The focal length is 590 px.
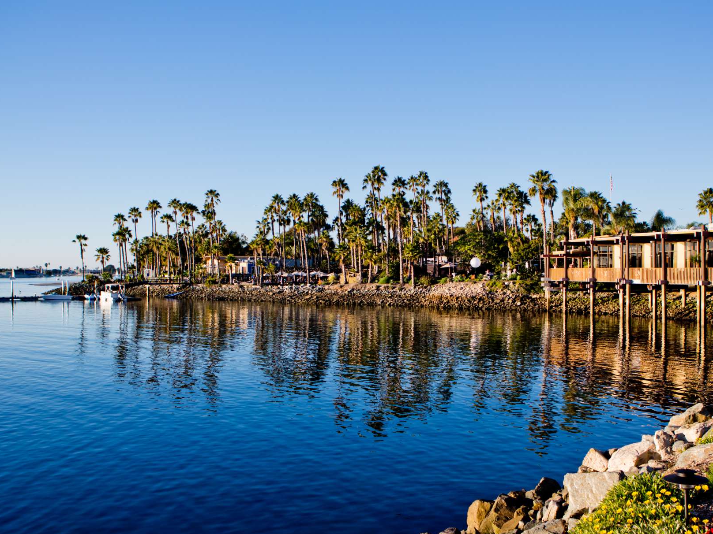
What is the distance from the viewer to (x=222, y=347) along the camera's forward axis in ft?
164

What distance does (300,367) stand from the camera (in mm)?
39565

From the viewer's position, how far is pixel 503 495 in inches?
588

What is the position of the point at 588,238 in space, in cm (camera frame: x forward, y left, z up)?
(6336, -2498, 305)

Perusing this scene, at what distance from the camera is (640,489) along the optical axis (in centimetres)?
927

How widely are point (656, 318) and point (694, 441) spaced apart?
1904 inches

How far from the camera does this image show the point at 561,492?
46.8 feet

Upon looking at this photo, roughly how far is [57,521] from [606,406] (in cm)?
2222

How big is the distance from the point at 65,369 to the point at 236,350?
12.4 metres

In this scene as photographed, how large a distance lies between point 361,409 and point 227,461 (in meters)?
8.62

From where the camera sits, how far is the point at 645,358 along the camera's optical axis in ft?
128

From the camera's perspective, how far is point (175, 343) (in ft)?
173

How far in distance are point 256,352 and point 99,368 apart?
445 inches

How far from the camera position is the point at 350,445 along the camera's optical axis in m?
22.2

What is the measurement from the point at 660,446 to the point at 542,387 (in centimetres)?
1618

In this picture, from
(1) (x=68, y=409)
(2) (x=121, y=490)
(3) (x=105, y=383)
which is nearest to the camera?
(2) (x=121, y=490)

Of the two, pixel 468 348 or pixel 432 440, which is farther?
pixel 468 348

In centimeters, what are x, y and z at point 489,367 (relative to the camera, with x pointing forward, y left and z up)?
(3751, -843, -644)

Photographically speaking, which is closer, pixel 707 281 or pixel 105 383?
pixel 105 383

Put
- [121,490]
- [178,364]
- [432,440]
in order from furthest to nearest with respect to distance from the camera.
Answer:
[178,364] → [432,440] → [121,490]

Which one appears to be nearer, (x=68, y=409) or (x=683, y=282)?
(x=68, y=409)

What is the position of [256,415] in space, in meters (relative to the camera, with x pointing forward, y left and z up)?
(26.82, 4.50, -6.70)

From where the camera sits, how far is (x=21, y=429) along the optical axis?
2482cm
